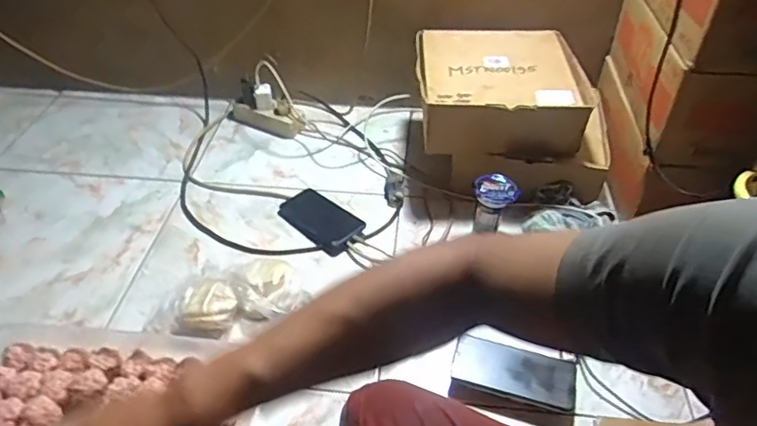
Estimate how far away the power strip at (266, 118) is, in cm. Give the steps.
Endpoints: (231, 104), (302, 129)
Real size ≈ 15.2 cm
Size in the image = √((302 - 231)² + (129 - 104)²) = 75 px
Focal length ≈ 570 px
Depth = focal length · real size / size in the image = 570 · 15.2 / 75 = 115.5 cm
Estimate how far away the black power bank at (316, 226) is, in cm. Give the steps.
Endpoints: (286, 200), (347, 247)
Real size ≈ 12.9 cm
Size in the image = √((347 - 286)² + (247 - 200)²) = 77 px
Depth = focal length · real size / size in the image = 570 · 12.9 / 77 = 95.5 cm
